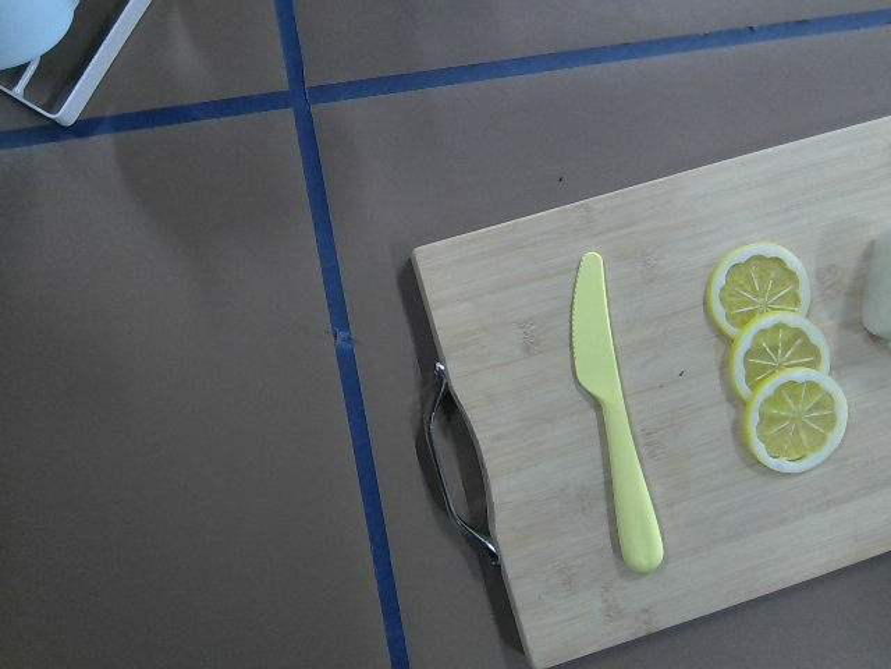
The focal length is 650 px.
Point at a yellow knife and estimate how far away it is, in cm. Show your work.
Location: (592, 335)
Endpoints: (579, 270), (643, 571)
Span in the image = sqrt((643 - 579)^2 + (571 - 270)^2) = 308 px
Physical span ≈ 16.8 cm
Distance = focal length * physical span / span in the image = 650 * 16.8 / 308 = 35.5 cm
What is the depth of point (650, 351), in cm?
35.9
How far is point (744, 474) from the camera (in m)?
0.36
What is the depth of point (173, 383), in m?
0.35
